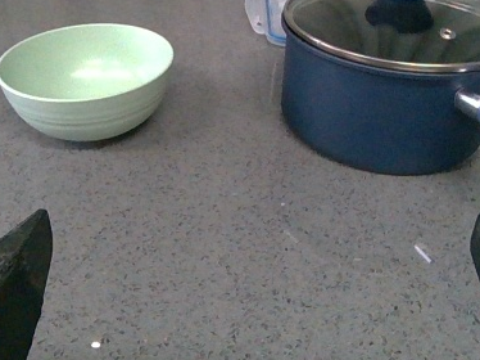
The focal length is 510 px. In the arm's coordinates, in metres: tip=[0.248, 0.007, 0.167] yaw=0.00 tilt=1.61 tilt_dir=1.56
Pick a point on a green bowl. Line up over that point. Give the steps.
Green bowl: at (84, 77)
Spot straight below the gripper: below the picture
Gap right in the picture: about -0.122 m
Gap up in the picture: about 0.336 m
Picture right, in the arm's axes = (cos(yaw), sin(yaw)) = (cos(0.00), sin(0.00)) = (1.000, 0.000)
Picture up, in the arm's axes = (-sin(yaw), cos(yaw)) = (0.000, 1.000)
Move = gap right * picture right + gap up * picture up = -0.122 * (1.000, 0.000) + 0.336 * (0.000, 1.000) = (-0.122, 0.336) m
Goal = tip + move = (0.248, 0.007) + (-0.122, 0.336) = (0.126, 0.343) m
Length of the move = sqrt((-0.122)^2 + 0.336^2) = 0.357 m
Lined up already (within 0.02 m)? 0.357 >= 0.02, so no
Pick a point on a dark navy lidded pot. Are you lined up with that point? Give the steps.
Dark navy lidded pot: at (403, 70)
Spot straight below the gripper: below the picture
Gap right in the picture: about 0.109 m
Gap up in the picture: about 0.207 m
Picture right, in the arm's axes = (cos(yaw), sin(yaw)) = (cos(0.00), sin(0.00)) = (1.000, 0.000)
Picture up, in the arm's axes = (-sin(yaw), cos(yaw)) = (0.000, 1.000)
Move = gap right * picture right + gap up * picture up = 0.109 * (1.000, 0.000) + 0.207 * (0.000, 1.000) = (0.109, 0.207) m
Goal = tip + move = (0.248, 0.007) + (0.109, 0.207) = (0.357, 0.214) m
Length of the move = sqrt(0.109^2 + 0.207^2) = 0.234 m
Lined up (within 0.02 m)? 0.234 >= 0.02, so no
